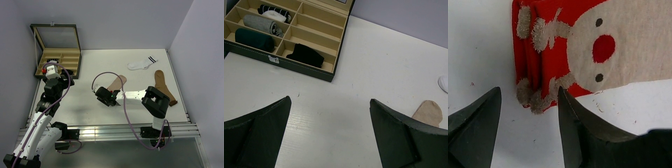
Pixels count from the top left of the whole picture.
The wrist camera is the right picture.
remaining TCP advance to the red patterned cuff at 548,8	2.4 centimetres
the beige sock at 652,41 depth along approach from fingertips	5.3 centimetres
